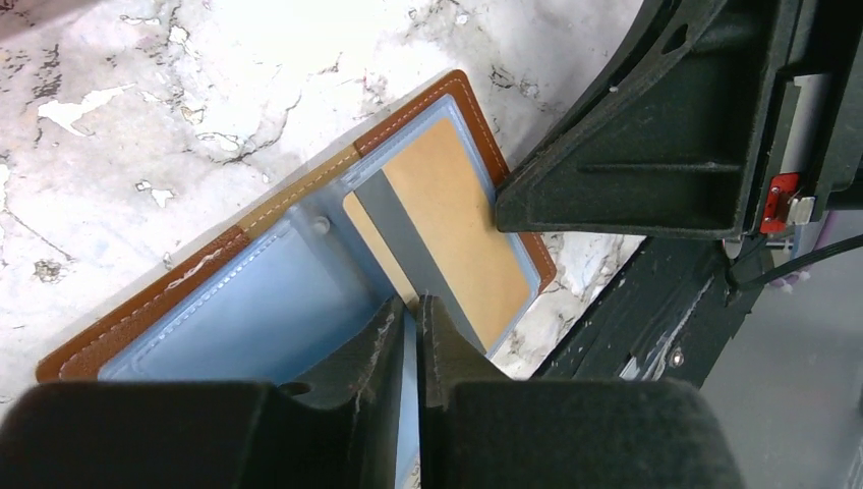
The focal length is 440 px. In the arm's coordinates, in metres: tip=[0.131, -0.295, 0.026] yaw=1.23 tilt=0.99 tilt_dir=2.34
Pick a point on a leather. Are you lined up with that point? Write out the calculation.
Leather: at (76, 361)
Going straight down, the gripper lands at: (392, 300)
Error right in the image ~ -0.091 m
Error up in the image ~ -0.009 m
Image right, in the arm's axes = (cos(yaw), sin(yaw)) = (cos(1.23), sin(1.23)) = (0.334, 0.942)
Image up, in the arm's axes = (-sin(yaw), cos(yaw)) = (-0.942, 0.334)
Move = error right * image right + error up * image up = -0.091 * (0.334, 0.942) + (-0.009) * (-0.942, 0.334) = (-0.022, -0.089) m
New position = tip + move = (0.131, -0.295) + (-0.022, -0.089) = (0.109, -0.384) m
Distance to move = sqrt((-0.022)**2 + (-0.089)**2) = 0.092 m
Lined up (within 0.02 m)? 0.092 >= 0.02, so no
